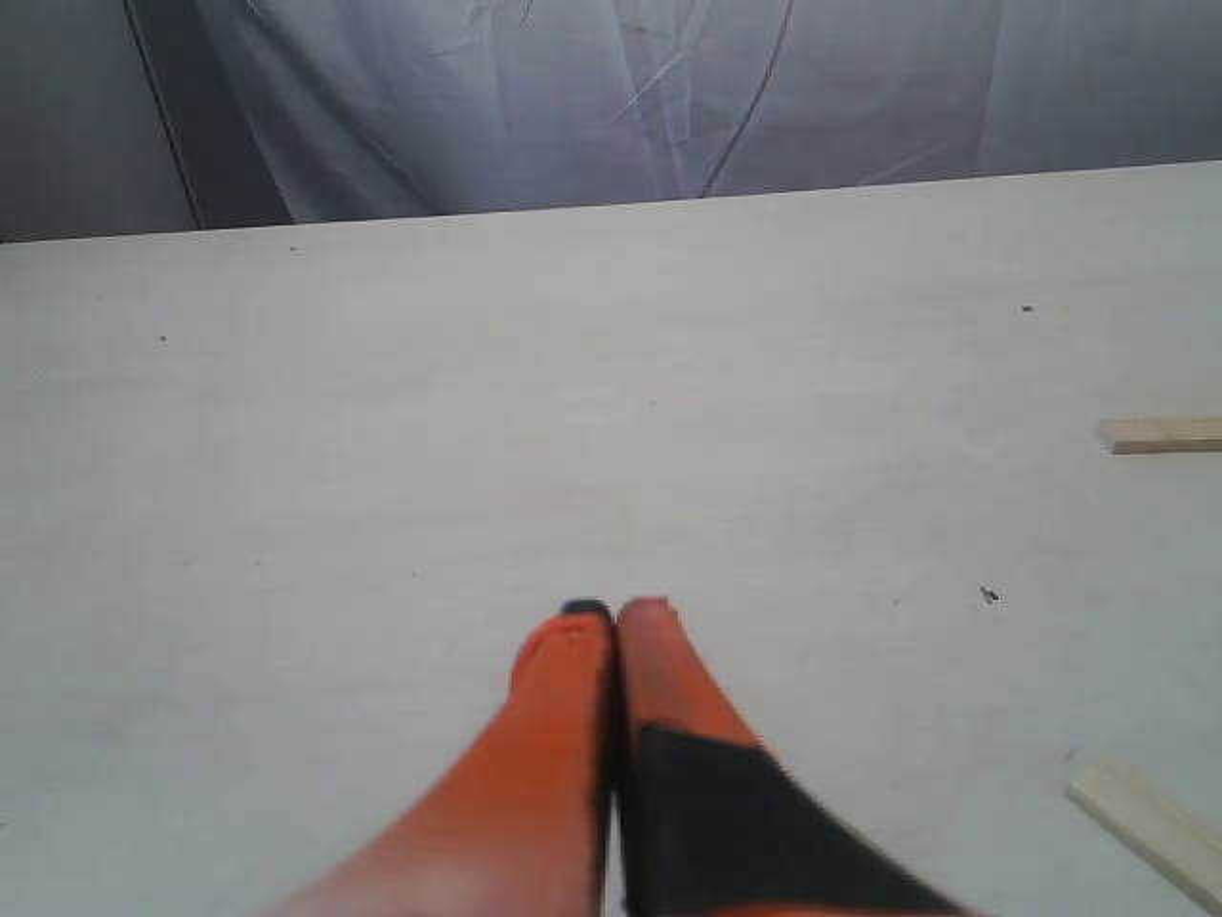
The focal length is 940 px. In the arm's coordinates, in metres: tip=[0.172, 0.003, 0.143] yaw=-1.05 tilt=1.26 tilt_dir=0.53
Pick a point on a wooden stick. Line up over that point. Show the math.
Wooden stick: pixel (1156, 830)
Spot straight below the gripper: below the picture
Offset right in the picture ≈ 0.152 m
Offset up in the picture ≈ 0.066 m
Picture right, in the arm's axes = (cos(yaw), sin(yaw)) = (cos(-1.05), sin(-1.05)) = (0.498, -0.867)
Picture up, in the arm's axes = (-sin(yaw), cos(yaw)) = (0.867, 0.498)
Move = offset right * picture right + offset up * picture up = 0.152 * (0.498, -0.867) + 0.066 * (0.867, 0.498) = (0.133, -0.099) m
Goal = tip + move = (0.172, 0.003) + (0.133, -0.099) = (0.305, -0.096) m
Length of the move = sqrt(0.133^2 + (-0.099)^2) = 0.166 m
Lined up before the move (within 0.02 m)? 0.166 >= 0.02, so no
